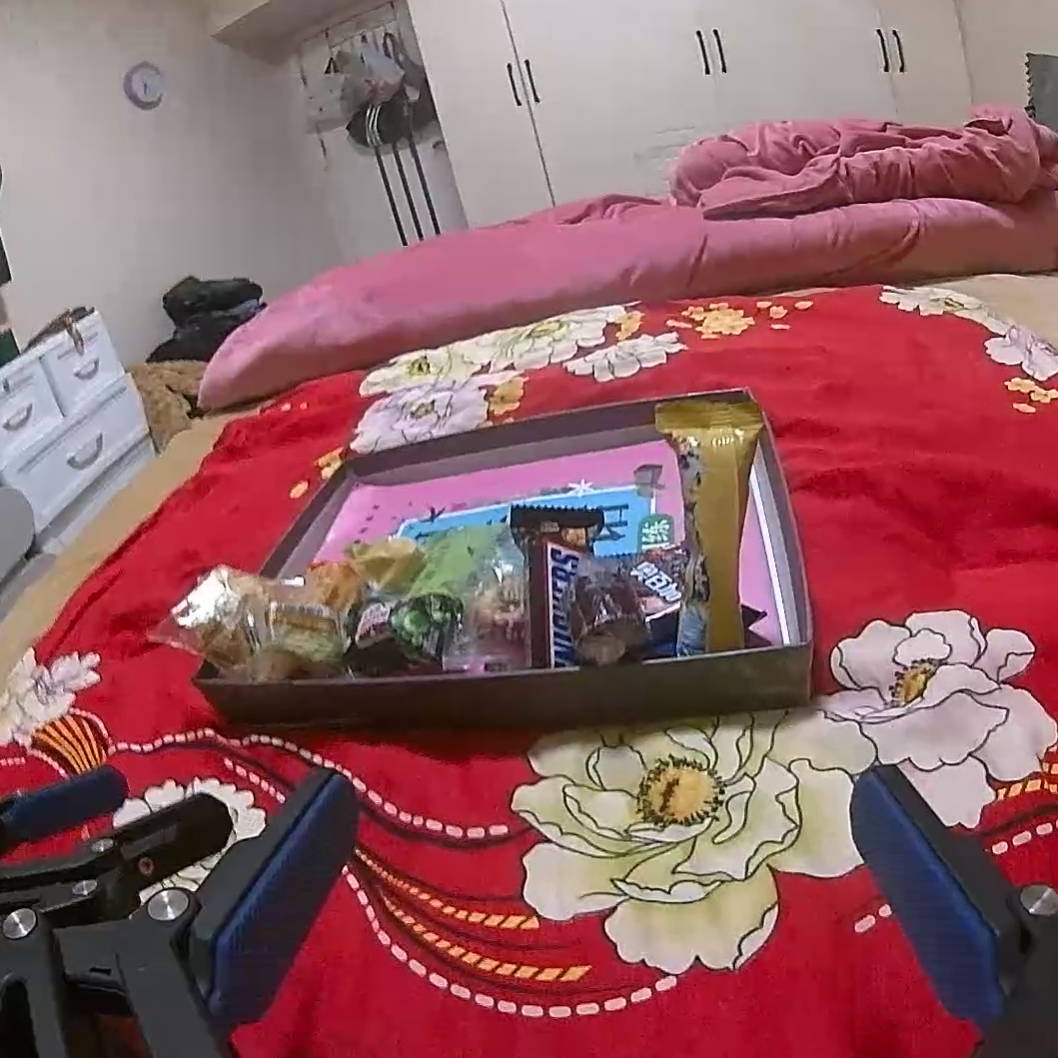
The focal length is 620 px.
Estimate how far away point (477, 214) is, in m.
2.30
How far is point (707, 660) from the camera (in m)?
0.22
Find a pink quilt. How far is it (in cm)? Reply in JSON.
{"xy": [784, 206], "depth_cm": 65.7}
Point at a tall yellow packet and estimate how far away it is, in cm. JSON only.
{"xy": [712, 440], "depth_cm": 21.3}
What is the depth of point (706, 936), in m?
0.16
